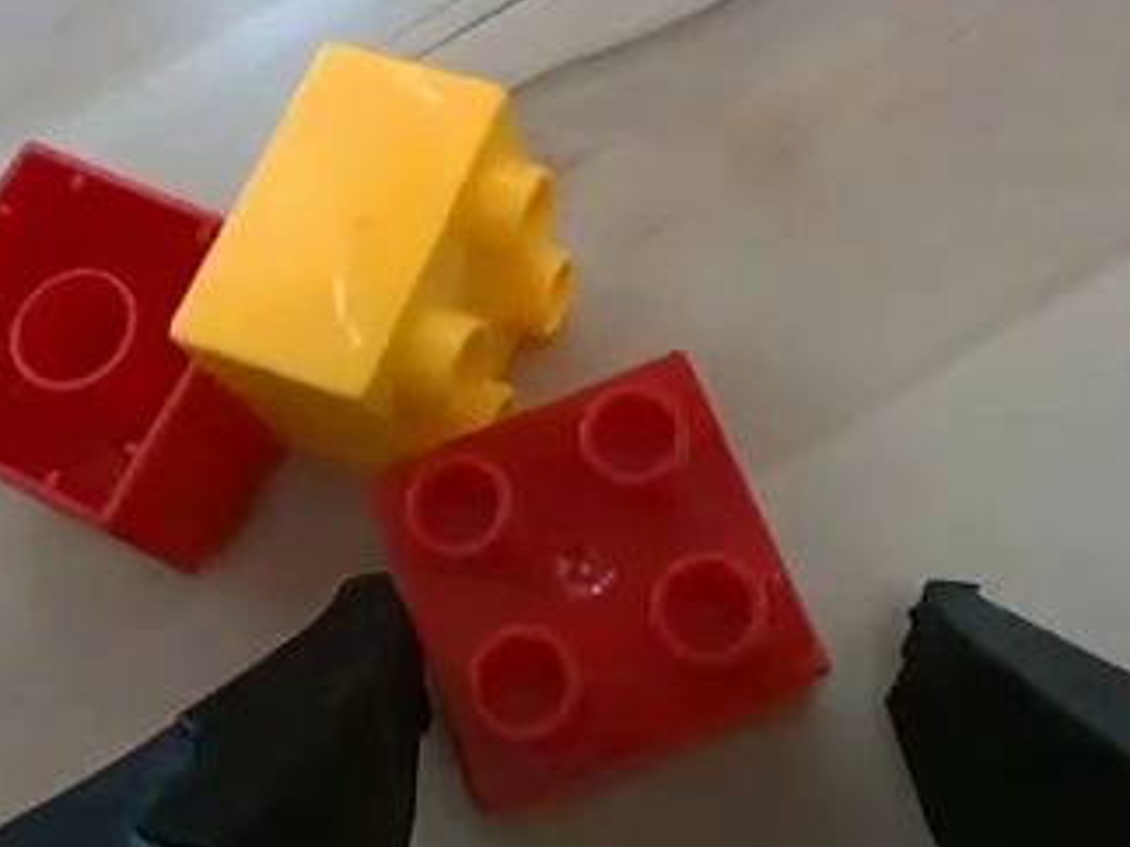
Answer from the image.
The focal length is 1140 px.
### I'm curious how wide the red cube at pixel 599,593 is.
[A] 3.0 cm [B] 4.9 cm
A

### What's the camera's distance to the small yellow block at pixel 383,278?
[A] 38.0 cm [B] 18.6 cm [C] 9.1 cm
C

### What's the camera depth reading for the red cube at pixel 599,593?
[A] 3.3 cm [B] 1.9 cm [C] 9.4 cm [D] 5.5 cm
C

